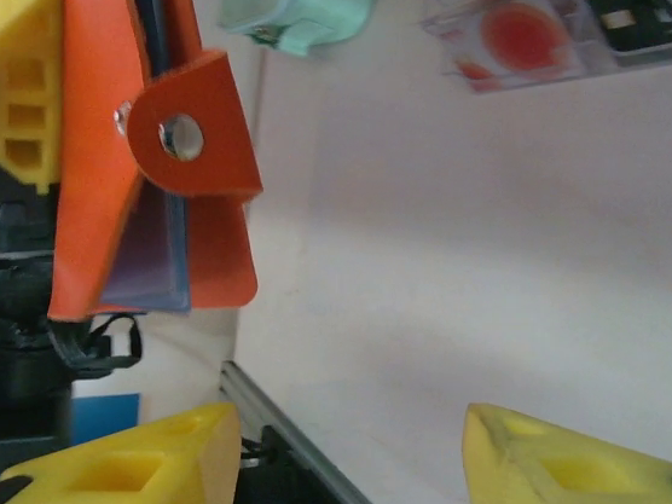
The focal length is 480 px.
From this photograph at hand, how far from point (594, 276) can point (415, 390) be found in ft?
0.554

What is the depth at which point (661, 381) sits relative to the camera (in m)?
0.213

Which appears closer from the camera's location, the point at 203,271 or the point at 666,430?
the point at 203,271

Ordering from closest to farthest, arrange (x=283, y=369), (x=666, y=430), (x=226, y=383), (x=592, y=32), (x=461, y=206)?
(x=666, y=430) → (x=592, y=32) → (x=461, y=206) → (x=283, y=369) → (x=226, y=383)

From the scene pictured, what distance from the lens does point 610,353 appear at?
234mm

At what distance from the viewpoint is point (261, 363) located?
25.58 inches

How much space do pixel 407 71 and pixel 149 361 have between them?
0.580 metres

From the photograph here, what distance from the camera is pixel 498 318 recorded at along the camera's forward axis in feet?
0.980

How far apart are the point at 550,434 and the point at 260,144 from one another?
2.236ft

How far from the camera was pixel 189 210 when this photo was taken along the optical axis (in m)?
0.133

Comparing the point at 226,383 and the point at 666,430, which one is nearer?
the point at 666,430

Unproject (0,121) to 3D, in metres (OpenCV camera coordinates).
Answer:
(-0.099, -0.039, 0.141)

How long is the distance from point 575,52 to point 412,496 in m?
0.319

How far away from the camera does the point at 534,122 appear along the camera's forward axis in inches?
11.23

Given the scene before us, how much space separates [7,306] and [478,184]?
0.273 metres

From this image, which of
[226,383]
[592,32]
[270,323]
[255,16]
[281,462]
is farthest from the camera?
[226,383]

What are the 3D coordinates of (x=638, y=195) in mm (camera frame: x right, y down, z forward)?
(148, -28, 228)

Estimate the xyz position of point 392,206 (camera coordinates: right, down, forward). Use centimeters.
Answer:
(4.8, -3.9, 40.9)

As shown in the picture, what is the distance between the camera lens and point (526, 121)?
291 millimetres

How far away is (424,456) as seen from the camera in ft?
1.143

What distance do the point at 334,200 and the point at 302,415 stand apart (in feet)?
0.788

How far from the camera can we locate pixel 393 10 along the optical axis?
427 mm

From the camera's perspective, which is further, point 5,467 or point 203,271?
point 5,467
